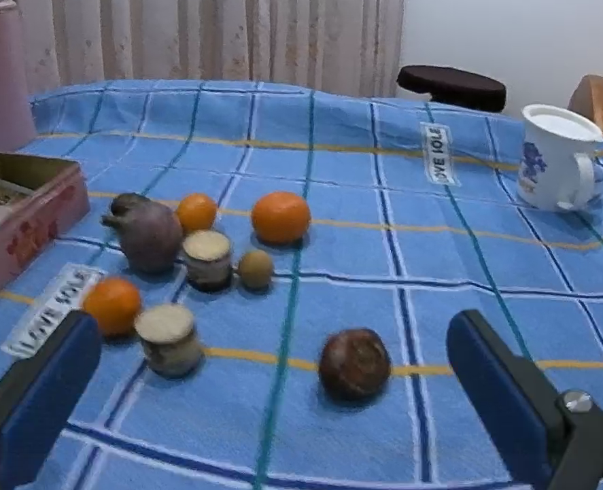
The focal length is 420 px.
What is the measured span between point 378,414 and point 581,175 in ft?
1.031

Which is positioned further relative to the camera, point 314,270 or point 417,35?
point 417,35

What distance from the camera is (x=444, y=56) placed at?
2366 millimetres

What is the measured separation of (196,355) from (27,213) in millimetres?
183

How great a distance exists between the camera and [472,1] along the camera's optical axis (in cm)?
209.3

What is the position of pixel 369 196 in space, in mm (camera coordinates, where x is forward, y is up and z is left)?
(405, 47, -67)

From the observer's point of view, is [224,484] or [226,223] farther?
[226,223]

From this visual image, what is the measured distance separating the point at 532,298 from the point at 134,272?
29.6cm

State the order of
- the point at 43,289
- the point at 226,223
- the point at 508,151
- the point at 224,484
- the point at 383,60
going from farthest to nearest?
the point at 383,60
the point at 508,151
the point at 226,223
the point at 43,289
the point at 224,484

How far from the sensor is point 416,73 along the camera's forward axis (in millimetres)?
2027

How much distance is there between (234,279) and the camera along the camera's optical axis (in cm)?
29.3

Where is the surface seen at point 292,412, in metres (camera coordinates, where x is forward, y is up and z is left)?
(0.201, -0.086, 0.003)

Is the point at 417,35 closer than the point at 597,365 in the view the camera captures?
No

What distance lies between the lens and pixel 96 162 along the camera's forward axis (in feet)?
1.463

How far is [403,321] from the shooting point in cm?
26.1

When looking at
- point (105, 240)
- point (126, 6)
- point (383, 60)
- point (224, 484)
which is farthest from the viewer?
point (383, 60)

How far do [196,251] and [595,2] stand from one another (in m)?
2.624

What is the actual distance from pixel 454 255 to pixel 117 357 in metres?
0.257

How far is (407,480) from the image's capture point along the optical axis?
169 millimetres

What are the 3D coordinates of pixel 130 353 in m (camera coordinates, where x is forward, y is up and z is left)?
(0.223, -0.065, 0.098)

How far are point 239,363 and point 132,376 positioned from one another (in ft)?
0.198

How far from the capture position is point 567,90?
2.013 metres

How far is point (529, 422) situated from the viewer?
7.1cm
